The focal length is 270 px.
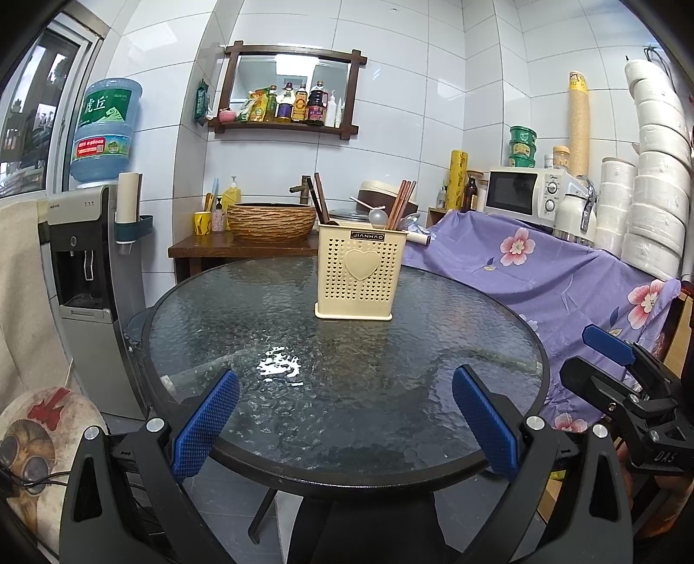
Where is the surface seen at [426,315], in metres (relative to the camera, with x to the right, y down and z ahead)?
(0.156, 0.046, 0.505)

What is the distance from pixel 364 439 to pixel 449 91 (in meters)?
1.86

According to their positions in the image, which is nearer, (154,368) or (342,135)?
(154,368)

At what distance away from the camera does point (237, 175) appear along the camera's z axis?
3.942 ft

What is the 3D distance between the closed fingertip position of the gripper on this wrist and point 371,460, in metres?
0.13

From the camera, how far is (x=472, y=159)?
4.313ft

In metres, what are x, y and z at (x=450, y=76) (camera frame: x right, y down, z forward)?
(0.674, -1.397, 1.201)

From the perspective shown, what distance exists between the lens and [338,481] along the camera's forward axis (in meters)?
0.17

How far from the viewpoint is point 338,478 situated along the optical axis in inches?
6.77

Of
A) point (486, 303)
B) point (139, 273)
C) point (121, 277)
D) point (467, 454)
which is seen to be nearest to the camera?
point (467, 454)

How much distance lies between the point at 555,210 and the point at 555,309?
0.41 meters

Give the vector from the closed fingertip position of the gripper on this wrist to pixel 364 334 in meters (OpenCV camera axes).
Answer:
(0.028, 0.032, 0.285)

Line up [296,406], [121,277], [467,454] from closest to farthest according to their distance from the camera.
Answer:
[467,454] < [296,406] < [121,277]

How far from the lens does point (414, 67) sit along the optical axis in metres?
1.15

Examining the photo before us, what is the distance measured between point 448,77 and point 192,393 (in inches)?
77.02

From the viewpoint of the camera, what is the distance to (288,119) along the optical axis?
1.09 metres

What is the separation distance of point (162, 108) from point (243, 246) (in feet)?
2.30

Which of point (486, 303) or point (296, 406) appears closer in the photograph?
point (296, 406)

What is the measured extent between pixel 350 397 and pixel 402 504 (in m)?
0.14

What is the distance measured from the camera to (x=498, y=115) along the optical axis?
41.12 inches

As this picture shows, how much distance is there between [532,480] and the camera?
45mm

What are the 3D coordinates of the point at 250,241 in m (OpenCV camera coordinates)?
(-0.376, -0.196, 0.985)

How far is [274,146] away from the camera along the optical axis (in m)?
1.19

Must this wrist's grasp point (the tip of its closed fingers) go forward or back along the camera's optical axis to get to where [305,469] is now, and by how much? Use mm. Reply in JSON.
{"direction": "forward", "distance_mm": 47}

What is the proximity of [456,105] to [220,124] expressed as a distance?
1.40 meters

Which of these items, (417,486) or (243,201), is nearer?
(417,486)

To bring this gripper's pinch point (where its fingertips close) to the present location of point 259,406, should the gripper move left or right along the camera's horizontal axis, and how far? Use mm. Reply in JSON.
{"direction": "left", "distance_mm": 89}
